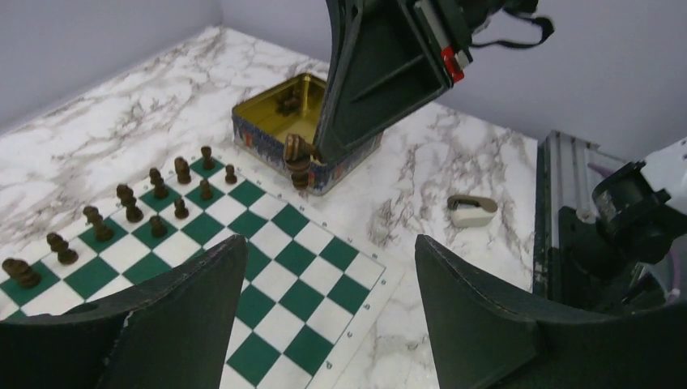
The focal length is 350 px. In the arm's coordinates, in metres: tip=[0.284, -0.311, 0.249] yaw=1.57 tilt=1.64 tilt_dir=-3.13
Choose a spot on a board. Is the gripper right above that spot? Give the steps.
Board: pixel (321, 281)
Spot straight below the gripper: below the picture
Offset right in the picture ≈ 0.012 m
Offset up in the picture ≈ 0.118 m
Picture right, in the arm's axes = (cos(yaw), sin(yaw)) = (cos(1.57), sin(1.57)) = (0.001, 1.000)
Picture up, in the arm's axes = (-sin(yaw), cos(yaw)) = (-1.000, 0.001)
Move = offset right × picture right + offset up × picture up = 0.012 × (0.001, 1.000) + 0.118 × (-1.000, 0.001) = (-0.118, 0.012) m
Target = tip + move = (0.284, -0.311) + (-0.118, 0.012) = (0.166, -0.299) m
Distance to move = √((-0.118)² + 0.012²) = 0.119 m
Lined up (within 0.02 m)? 0.119 ≥ 0.02, so no
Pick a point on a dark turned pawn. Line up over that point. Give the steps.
Dark turned pawn: pixel (67, 255)
Spot straight below the gripper: below the picture
Offset right in the picture ≈ -0.250 m
Offset up in the picture ≈ 0.118 m
Picture right, in the arm's axes = (cos(yaw), sin(yaw)) = (cos(1.57), sin(1.57)) = (0.001, 1.000)
Picture up, in the arm's axes = (-sin(yaw), cos(yaw)) = (-1.000, 0.001)
Move = offset right × picture right + offset up × picture up = -0.250 × (0.001, 1.000) + 0.118 × (-1.000, 0.001) = (-0.118, -0.250) m
Target = tip + move = (0.284, -0.311) + (-0.118, -0.250) = (0.166, -0.561) m
Distance to move = √((-0.118)² + (-0.250)²) = 0.276 m
Lined up before moving (within 0.02 m)? 0.276 ≥ 0.02, so no
